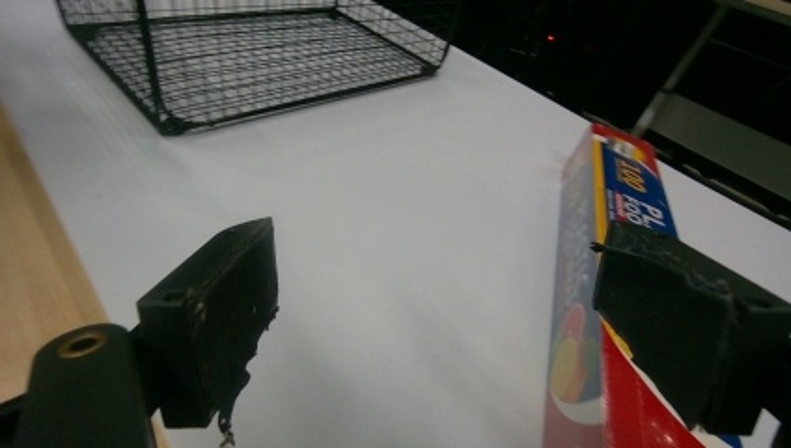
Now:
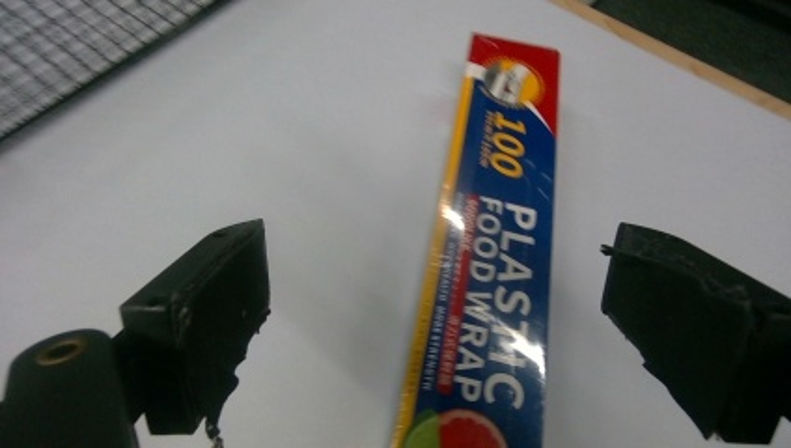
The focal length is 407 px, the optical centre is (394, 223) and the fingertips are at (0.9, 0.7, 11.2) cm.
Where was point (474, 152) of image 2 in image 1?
[612, 175]
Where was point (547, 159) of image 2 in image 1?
[659, 189]
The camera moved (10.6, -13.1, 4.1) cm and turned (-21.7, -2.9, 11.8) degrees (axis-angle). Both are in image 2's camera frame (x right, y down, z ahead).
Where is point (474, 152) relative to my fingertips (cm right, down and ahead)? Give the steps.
In image 1: (612, 175)
Lens distortion: small
With the camera's turn undone = (612, 175) rotated by (21.7, 2.9, -11.8) degrees = (641, -59)
Shift in y = -59 - 152 = -211 px
Pixels from centre = -59 - 223 = -282 px
Depth = (focal length × move down - pixels from centre × move ahead) / shift = (407 × (-13.1) - (-282) × 4.1) / (-211) = (-5331.7 - (-1156.2)) / (-211) = -4175.5 / (-211) = 19.8 cm
Right of the camera = (x - centre x) × depth / focal length = (474 - 394) × 19.8 / 407 = 3.9 cm
Down from the camera = (y - centre y) × depth / focal length = (152 - 223) × 19.8 / 407 = -3.5 cm
From the fingertips = (right, down, depth) - fingertips = (3.9, -3.5, 19.8) - (0.9, 0.7, 11.2) = (3.0, -4.2, 8.6) cm
Is that point where the fingertips would close? no
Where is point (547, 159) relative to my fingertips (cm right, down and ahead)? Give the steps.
In image 1: (659, 189)
Lens distortion: small
With the camera's turn undone = (659, 189) rotated by (21.7, 2.9, -11.8) degrees = (699, -54)
Shift in y = -54 - 159 = -213 px
Pixels from centre = -54 - 223 = -277 px
Depth = (focal length × move down - pixels from centre × move ahead) / shift = (407 × (-13.1) - (-277) × 4.1) / (-213) = (-5331.7 - (-1135.7)) / (-213) = -4196 / (-213) = 19.7 cm
Right of the camera = (x - centre x) × depth / focal length = (547 - 394) × 19.7 / 407 = 7.4 cm
Down from the camera = (y - centre y) × depth / focal length = (159 - 223) × 19.7 / 407 = -3.1 cm
From the fingertips = (right, down, depth) - fingertips = (7.4, -3.1, 19.7) - (0.9, 0.7, 11.2) = (6.5, -3.8, 8.5) cm
Is that point where the fingertips would close? no
